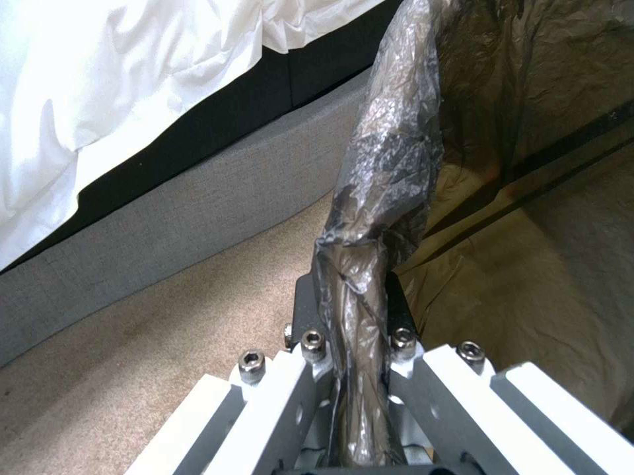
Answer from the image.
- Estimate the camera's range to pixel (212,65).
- 42.6 centimeters
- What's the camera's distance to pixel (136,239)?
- 53.8 centimeters
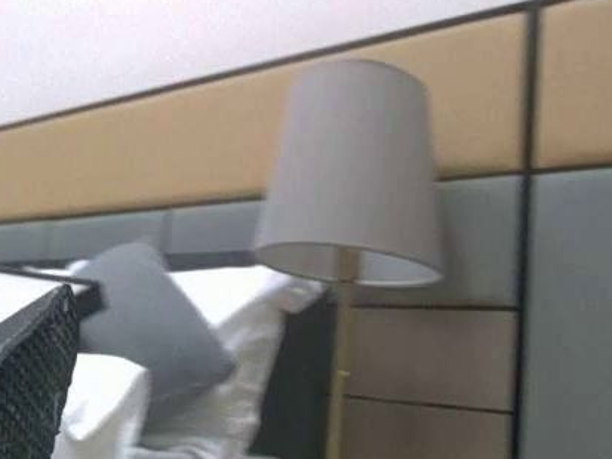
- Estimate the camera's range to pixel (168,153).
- 168.9 centimeters
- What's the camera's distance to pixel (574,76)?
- 112.7 centimeters
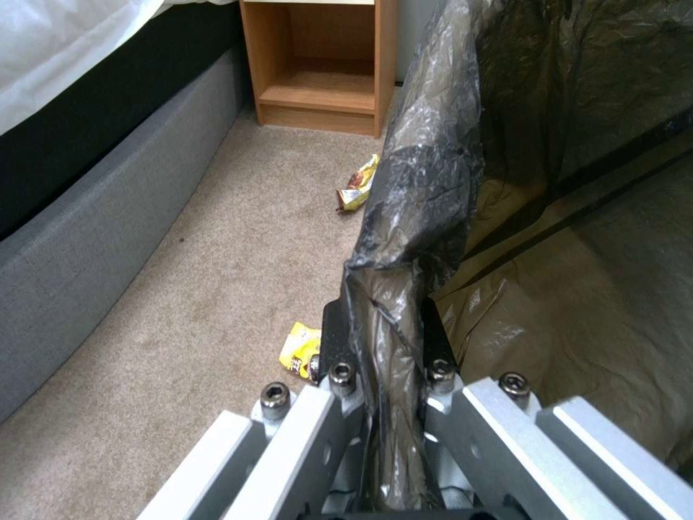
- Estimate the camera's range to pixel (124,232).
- 61.8 centimeters
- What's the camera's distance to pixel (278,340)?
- 55.7 centimeters
